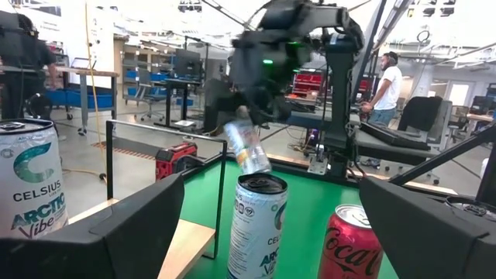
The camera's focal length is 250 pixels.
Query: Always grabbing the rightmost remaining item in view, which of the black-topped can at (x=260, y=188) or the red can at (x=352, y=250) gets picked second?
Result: The black-topped can
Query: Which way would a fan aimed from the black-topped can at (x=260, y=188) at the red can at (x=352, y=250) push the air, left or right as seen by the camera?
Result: Right
